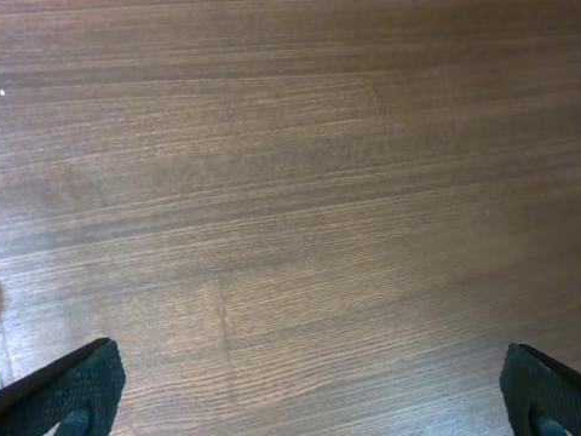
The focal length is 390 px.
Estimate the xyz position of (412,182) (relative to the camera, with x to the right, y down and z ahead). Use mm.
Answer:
(108, -32, 343)

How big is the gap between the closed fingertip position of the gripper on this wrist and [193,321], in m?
0.225

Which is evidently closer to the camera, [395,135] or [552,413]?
[552,413]

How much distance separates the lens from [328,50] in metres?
0.354

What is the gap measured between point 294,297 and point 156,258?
0.111m

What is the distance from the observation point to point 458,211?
1.128ft

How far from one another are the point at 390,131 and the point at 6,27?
1.068 ft

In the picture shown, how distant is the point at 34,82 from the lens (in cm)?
31.7

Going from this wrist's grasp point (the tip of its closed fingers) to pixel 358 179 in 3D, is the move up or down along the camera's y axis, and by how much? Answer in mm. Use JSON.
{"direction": "up", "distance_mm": 67}

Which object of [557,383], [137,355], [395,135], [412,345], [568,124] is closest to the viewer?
[557,383]

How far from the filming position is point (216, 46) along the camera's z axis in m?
0.341

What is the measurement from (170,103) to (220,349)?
20.1 cm

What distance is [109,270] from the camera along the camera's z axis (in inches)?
11.82

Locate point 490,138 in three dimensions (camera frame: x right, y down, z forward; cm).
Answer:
(19.0, -7.5, 36.1)

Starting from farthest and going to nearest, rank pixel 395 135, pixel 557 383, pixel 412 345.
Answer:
pixel 395 135, pixel 412 345, pixel 557 383

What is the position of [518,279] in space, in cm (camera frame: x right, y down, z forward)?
(20.5, 5.5, 34.0)

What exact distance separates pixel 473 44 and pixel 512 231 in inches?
7.41

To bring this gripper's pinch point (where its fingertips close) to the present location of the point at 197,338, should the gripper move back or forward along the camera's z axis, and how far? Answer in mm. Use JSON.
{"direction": "forward", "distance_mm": 205}

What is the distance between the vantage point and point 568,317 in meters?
0.340

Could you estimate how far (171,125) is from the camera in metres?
0.325

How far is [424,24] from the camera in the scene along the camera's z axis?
0.373 meters

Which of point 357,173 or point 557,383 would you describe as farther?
point 357,173

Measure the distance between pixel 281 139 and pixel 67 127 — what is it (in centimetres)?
16.8

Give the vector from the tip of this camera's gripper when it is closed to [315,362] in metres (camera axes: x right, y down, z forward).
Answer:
(0.015, 0.079, 0.212)

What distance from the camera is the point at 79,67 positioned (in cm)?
32.3

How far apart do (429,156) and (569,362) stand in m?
0.221

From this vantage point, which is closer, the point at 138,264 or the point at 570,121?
the point at 138,264
